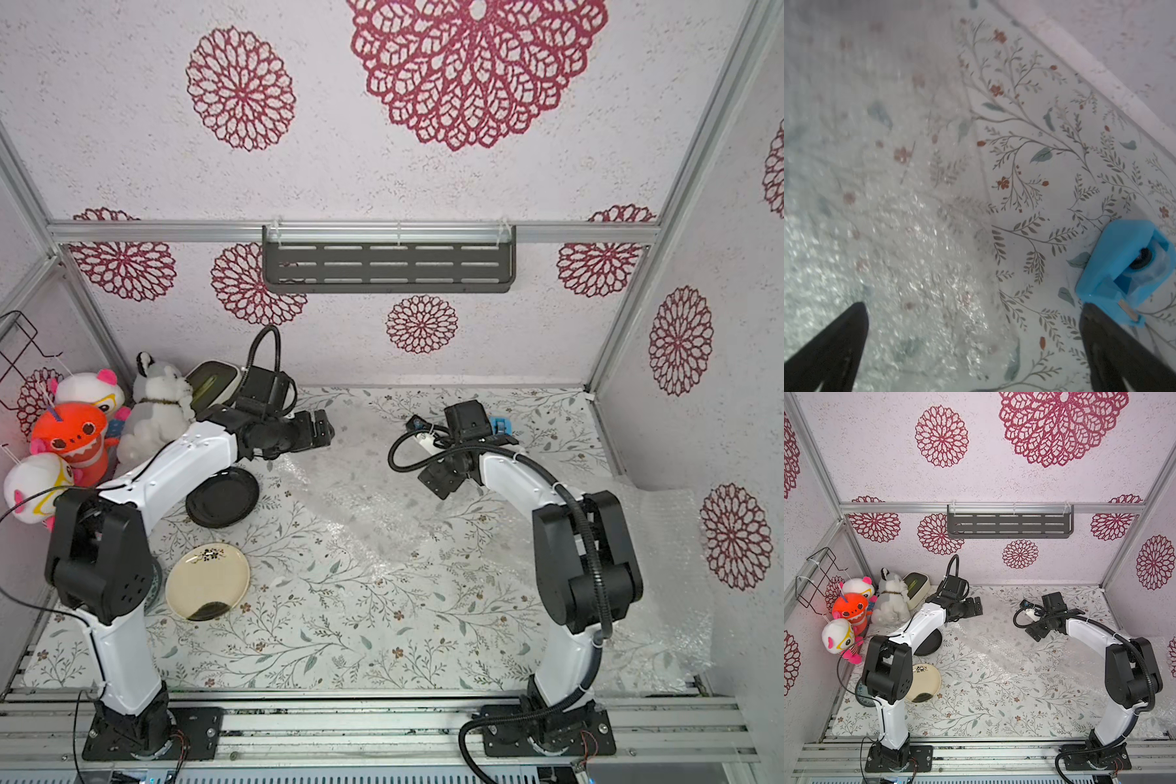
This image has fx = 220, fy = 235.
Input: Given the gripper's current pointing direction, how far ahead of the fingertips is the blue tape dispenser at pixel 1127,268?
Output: 0.100 meters.
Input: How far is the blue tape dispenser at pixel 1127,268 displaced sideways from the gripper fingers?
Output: Right 0.150 meters.
